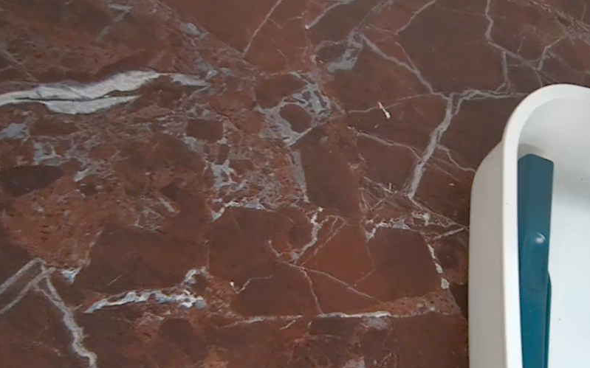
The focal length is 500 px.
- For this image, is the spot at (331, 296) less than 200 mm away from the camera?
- nope
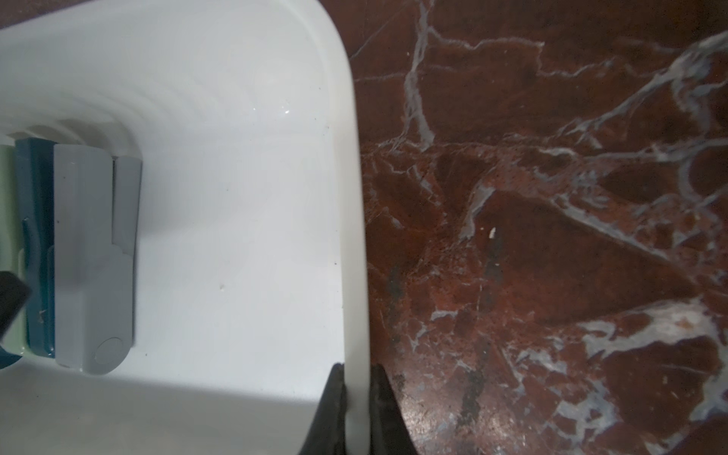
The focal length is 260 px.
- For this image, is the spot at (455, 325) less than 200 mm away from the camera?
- yep
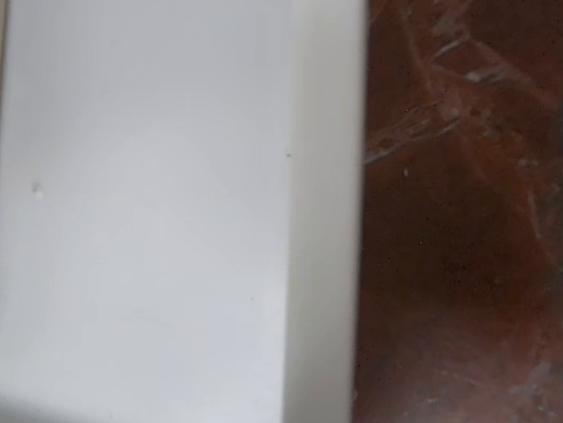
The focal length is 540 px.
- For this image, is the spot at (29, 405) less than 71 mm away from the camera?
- nope
